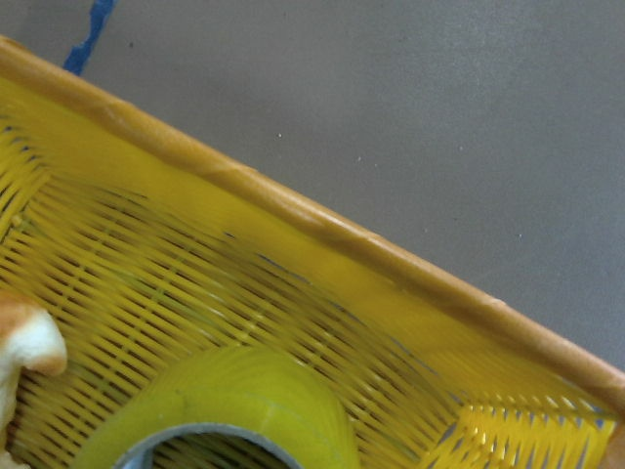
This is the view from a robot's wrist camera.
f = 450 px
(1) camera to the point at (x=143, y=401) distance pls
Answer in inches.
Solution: Depth: 6.0 inches.
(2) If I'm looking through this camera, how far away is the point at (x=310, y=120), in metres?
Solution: It's about 0.209 metres away.
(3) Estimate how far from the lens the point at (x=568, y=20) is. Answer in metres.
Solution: 0.204 metres or so.
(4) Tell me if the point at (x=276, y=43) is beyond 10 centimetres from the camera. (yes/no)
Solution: yes
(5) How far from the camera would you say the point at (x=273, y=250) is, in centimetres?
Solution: About 18.5 centimetres.
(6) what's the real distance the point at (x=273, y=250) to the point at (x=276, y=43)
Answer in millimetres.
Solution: Somewhere around 99 millimetres.
